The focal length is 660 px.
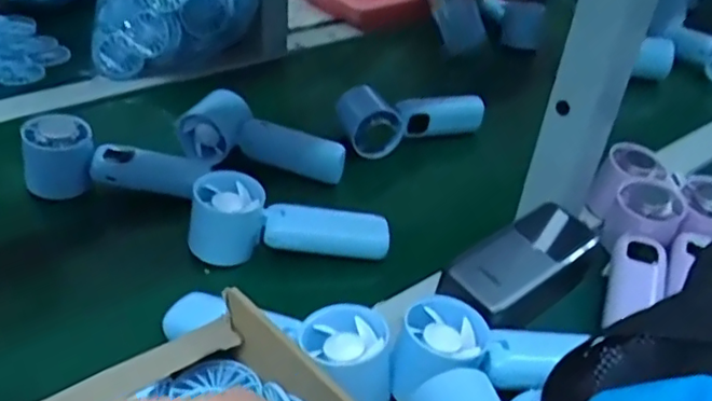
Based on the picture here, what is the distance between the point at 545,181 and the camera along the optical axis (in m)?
0.51

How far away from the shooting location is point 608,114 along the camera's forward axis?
1.533 ft

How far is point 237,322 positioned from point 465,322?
142 mm

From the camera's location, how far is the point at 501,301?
433mm

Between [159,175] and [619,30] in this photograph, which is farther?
[159,175]

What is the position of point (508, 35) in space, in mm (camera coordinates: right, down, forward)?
(202, -219, 877)

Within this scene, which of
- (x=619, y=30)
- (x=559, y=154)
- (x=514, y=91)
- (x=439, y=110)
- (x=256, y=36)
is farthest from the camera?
(x=514, y=91)

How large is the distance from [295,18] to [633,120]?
0.48 meters

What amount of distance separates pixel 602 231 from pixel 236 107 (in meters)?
0.34

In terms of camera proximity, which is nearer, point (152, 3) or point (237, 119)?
point (237, 119)

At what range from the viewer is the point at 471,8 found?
0.82 meters

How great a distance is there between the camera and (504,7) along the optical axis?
0.87m

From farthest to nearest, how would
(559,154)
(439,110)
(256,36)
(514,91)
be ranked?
1. (514,91)
2. (256,36)
3. (439,110)
4. (559,154)

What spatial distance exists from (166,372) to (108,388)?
0.105 feet

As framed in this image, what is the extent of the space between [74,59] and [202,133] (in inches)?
9.68

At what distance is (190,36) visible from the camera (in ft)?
2.36

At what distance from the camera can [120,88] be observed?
73.3 cm

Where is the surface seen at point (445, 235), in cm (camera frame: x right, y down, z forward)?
(9.8, 3.9, 73.5)

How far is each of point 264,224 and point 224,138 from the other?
129 mm

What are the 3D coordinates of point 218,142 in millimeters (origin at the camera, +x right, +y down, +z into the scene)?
(-127, -53, 615)

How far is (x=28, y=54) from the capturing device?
748 millimetres

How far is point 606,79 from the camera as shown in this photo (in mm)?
441

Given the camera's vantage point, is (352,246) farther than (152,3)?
No
